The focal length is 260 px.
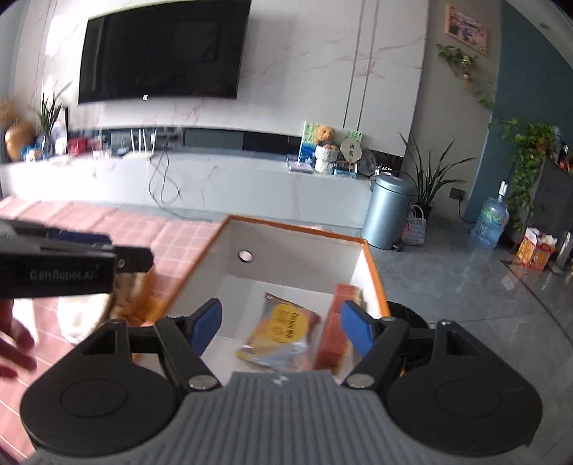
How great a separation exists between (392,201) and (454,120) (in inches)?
39.66

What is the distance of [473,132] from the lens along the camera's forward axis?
5.272ft

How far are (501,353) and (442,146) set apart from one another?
1504 millimetres

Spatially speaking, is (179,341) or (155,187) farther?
(155,187)

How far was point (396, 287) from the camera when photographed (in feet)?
3.928

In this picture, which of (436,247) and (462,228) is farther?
(462,228)

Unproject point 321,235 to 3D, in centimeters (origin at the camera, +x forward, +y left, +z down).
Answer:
(39.4, -5.7, -0.9)

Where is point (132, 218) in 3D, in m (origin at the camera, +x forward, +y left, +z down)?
(0.588, 0.371, -0.058)

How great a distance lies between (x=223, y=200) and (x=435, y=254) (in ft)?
4.552

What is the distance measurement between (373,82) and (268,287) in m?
1.642

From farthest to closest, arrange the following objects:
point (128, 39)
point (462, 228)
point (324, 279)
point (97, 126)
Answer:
point (462, 228), point (97, 126), point (128, 39), point (324, 279)

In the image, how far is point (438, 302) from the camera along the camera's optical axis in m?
1.124

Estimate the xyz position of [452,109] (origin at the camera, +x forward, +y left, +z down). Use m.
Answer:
(1.537, -1.271, -0.989)

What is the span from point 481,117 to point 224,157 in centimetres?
201.5

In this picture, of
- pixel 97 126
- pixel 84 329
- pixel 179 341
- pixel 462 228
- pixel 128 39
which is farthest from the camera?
pixel 462 228

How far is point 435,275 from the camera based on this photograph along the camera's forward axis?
1.327m

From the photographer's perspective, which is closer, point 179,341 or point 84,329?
point 179,341

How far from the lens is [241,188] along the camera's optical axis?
5.094 feet

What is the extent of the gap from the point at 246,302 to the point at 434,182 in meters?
1.805

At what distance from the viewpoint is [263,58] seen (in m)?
1.388

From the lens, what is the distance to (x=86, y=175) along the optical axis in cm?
142.9

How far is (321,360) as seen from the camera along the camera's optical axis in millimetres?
281

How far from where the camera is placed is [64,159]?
1.395m
